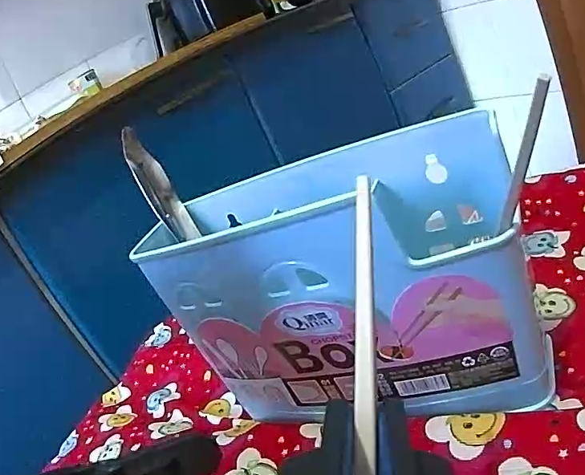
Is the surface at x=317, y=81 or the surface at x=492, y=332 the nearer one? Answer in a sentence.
The surface at x=492, y=332 sits closer.
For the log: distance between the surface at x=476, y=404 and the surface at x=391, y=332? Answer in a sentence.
I'd say 6.3 centimetres.
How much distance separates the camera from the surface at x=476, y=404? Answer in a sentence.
The surface at x=476, y=404 sits about 22.3 centimetres away.
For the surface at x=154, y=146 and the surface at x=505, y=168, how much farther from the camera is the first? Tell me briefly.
Estimated 53.2 centimetres.
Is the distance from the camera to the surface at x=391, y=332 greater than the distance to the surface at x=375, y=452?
yes
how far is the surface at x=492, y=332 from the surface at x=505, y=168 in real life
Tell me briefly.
Close to 7.6 centimetres.
